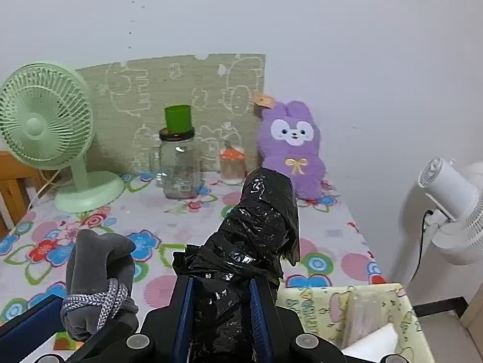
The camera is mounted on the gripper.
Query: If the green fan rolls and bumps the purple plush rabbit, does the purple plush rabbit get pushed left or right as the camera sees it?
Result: right
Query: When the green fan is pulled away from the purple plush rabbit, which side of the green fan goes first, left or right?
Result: left
